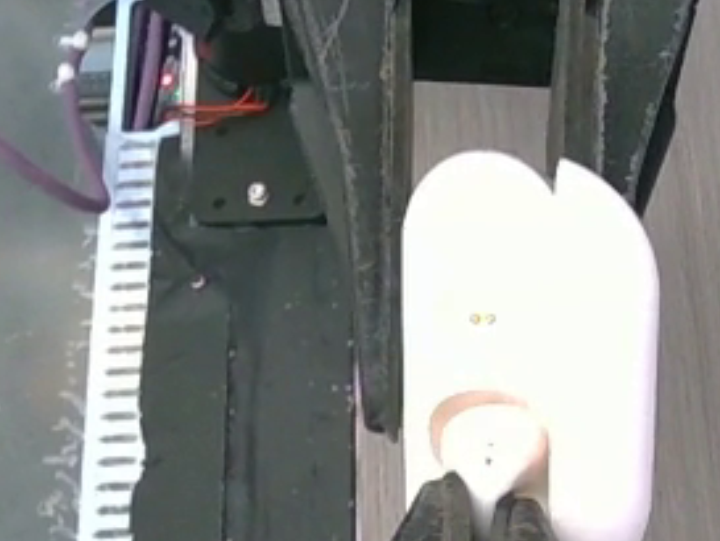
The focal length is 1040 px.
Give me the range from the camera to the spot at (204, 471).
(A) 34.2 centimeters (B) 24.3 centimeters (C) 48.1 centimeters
(C)

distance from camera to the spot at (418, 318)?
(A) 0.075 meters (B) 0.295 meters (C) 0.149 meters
(C)

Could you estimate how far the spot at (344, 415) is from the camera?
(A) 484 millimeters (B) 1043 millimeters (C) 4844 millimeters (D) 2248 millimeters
(A)

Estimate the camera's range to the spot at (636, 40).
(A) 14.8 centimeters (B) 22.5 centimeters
(A)

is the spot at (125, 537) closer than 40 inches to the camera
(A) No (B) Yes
(B)

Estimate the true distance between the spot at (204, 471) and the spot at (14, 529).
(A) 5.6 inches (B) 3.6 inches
(B)

